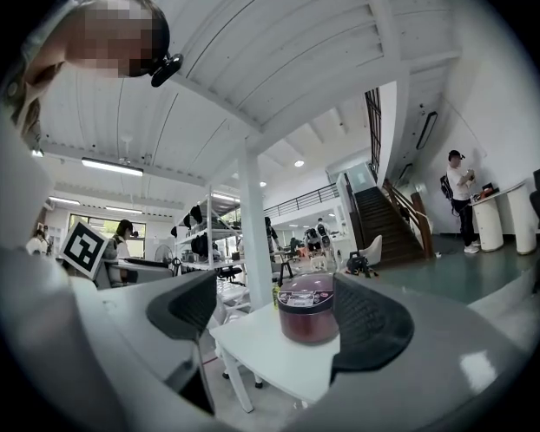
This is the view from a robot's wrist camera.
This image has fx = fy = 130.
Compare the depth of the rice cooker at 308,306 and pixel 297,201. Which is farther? Pixel 297,201.
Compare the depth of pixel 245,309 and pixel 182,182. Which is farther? Pixel 182,182.
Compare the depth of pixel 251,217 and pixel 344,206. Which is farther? Pixel 344,206.
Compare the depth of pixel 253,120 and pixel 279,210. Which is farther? Pixel 279,210.
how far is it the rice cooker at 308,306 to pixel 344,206 278 centimetres.
